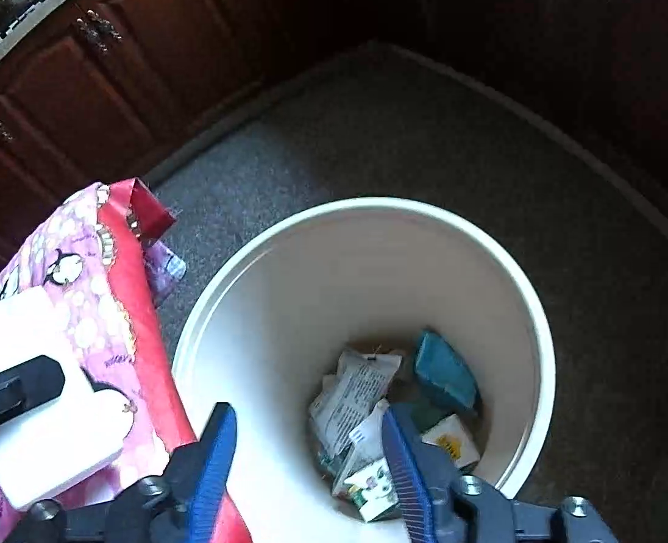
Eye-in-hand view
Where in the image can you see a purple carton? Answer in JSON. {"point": null}
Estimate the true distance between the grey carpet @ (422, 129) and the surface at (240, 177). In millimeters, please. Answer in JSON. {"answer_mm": 564}
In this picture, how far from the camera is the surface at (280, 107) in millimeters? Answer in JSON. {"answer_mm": 1275}
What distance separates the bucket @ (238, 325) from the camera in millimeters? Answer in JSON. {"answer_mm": 327}
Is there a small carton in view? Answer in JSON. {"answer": true}
